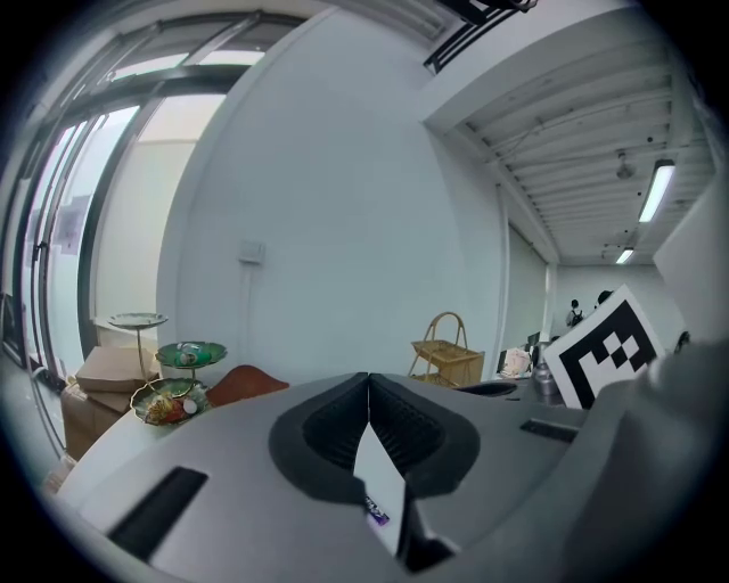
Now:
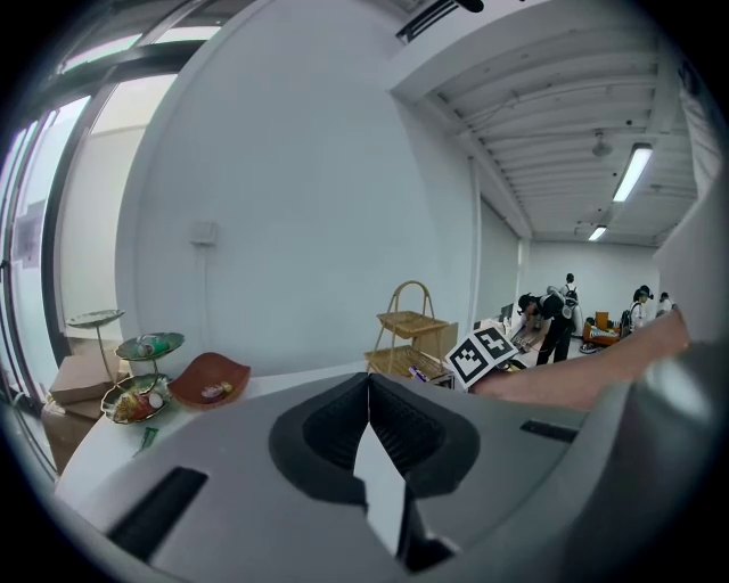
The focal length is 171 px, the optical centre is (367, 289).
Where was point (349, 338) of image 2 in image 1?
[379, 362]
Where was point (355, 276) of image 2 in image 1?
[390, 302]
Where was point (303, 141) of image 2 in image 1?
[346, 173]
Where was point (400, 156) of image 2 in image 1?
[433, 187]
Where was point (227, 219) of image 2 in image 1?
[274, 242]
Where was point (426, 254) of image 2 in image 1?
[456, 283]
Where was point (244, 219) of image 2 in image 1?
[290, 243]
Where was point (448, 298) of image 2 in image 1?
[476, 328]
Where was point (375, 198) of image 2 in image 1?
[410, 229]
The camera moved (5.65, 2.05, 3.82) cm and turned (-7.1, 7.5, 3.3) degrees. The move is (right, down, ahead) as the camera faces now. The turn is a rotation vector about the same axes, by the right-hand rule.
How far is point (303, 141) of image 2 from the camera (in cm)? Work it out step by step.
Same point in image 1: (346, 173)
Lens distortion: too large to triangulate
Estimated depth ≈ 57.7 cm
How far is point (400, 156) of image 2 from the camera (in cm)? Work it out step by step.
Same point in image 1: (433, 187)
Lens distortion: too large to triangulate
Estimated depth ≈ 86.8 cm
